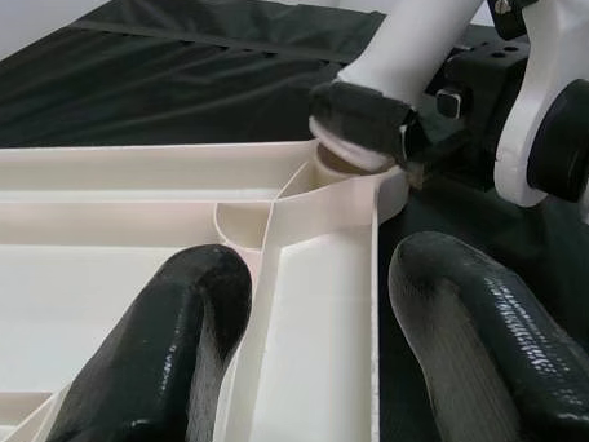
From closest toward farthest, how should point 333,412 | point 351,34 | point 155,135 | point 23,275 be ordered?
point 333,412
point 23,275
point 155,135
point 351,34

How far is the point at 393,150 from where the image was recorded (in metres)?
0.250

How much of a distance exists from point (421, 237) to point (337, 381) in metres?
0.131

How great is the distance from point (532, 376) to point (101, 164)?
1.023ft

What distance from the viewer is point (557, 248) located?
283 millimetres

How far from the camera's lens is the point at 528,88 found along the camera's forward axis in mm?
215

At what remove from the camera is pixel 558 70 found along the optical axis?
20.8cm

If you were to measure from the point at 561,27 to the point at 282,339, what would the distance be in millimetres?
164

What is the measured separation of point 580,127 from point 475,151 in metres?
0.048

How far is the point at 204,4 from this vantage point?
599 mm

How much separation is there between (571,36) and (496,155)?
53 mm

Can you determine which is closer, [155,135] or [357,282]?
[357,282]

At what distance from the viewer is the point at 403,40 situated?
0.836ft

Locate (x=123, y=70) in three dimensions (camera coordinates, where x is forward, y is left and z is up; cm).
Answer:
(48.6, 16.0, 14.1)

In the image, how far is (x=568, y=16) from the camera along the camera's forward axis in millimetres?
197

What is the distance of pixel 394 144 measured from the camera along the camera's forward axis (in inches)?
9.77

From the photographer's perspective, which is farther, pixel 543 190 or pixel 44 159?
pixel 44 159

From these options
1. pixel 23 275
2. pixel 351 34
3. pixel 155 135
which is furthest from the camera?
pixel 351 34

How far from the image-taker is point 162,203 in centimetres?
27.8

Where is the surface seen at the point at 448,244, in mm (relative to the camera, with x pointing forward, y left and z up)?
(90, -26, -4)

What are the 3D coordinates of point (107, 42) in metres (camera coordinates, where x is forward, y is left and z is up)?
(0.542, 0.195, 0.187)

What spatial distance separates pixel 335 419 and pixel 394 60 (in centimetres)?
16.7
